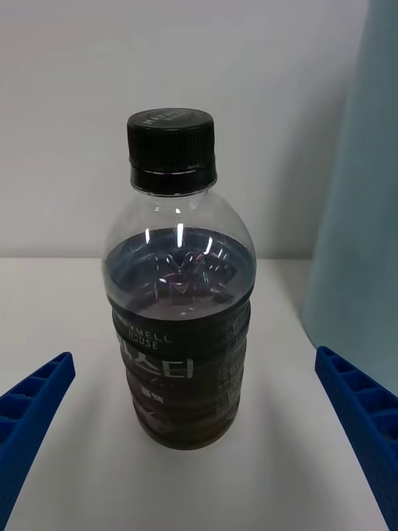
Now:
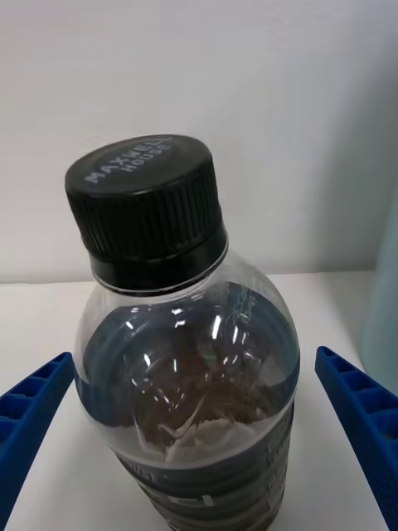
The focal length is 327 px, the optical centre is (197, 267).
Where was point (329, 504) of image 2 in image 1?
[273, 418]
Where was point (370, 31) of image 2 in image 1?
[316, 66]
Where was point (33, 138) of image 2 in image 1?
[33, 119]
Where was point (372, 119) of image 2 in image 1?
[318, 133]
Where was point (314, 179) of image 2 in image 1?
[272, 178]
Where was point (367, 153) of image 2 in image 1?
[313, 160]
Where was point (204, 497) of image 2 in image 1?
[189, 363]
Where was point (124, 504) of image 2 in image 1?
[108, 423]
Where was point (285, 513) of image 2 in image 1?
[240, 425]
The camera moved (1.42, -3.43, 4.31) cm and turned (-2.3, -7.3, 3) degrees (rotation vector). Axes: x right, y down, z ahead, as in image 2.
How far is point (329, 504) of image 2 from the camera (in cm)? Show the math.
Same point in image 1: (273, 418)
Lens distortion: small
With the camera's turn undone = (273, 418) rotated by (2.3, 7.3, -3) degrees = (324, 403)
Disparity in y = 403 − 504 = -101 px
Pixels from centre = 403 − 267 = 136 px
Depth = (focal length × move down − pixels from centre × move ahead) ÷ disparity = (327 × (-3.43) − 136 × 4.31) ÷ (-101) = (-1121.61 − 586.16) ÷ (-101) = -1707.77 ÷ (-101) = 16.9 cm
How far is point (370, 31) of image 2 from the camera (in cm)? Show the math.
Same point in image 1: (316, 66)
Lens distortion: small
With the camera's turn undone = (316, 66) rotated by (2.3, 7.3, -3) degrees = (358, 28)
Disparity in x = 358 − 370 = -12 px
Pixels from centre = 358 − 197 = 161 px
Depth = (focal length × move right − pixels from centre × move ahead) ÷ disparity = (327 × 1.42 − 161 × 4.31) ÷ (-12) = (464.34 − 693.91) ÷ (-12) = -229.57 ÷ (-12) = 19.1 cm
